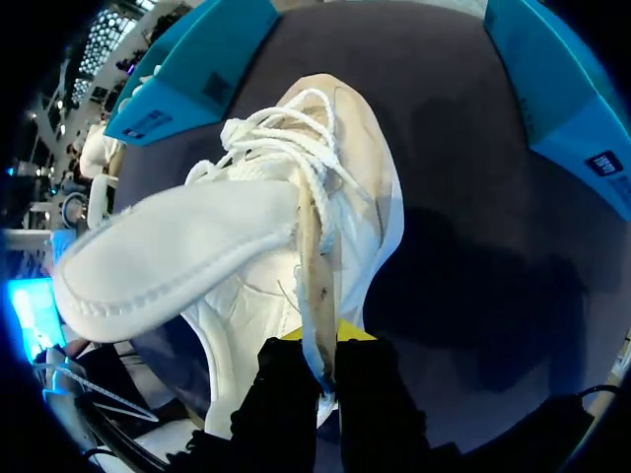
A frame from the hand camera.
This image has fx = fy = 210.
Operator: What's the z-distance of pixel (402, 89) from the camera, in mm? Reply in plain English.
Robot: From where the picture was taken, pixel (402, 89) is about 177 mm away.
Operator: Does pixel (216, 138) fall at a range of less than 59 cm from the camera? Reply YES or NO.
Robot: YES
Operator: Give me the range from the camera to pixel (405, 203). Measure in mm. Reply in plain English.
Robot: Pixel (405, 203) is at a depth of 182 mm.
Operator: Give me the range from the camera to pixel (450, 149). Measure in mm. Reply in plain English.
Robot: Pixel (450, 149) is at a depth of 167 mm.
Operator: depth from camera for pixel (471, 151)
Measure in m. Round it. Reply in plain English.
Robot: The distance from the camera to pixel (471, 151) is 0.16 m.
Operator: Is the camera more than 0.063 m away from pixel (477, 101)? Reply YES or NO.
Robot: YES
